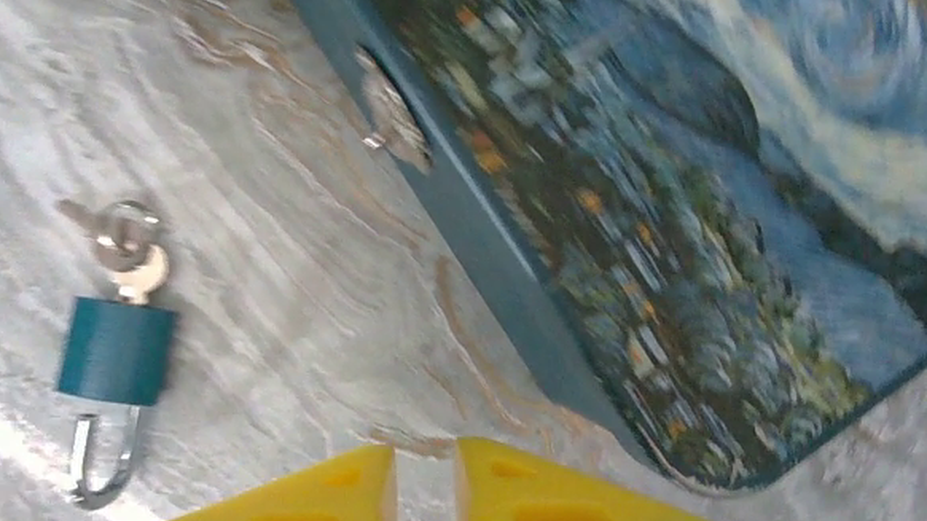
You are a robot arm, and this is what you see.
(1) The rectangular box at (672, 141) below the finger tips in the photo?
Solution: nope
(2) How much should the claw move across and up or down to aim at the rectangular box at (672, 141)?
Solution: 1.6 inches right, 1.7 inches up
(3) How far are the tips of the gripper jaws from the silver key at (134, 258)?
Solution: 4.3 inches
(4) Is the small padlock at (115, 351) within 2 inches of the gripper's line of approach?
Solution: nope
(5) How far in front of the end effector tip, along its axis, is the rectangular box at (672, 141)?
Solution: 1.1 inches
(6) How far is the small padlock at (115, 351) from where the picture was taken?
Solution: 6.1 inches
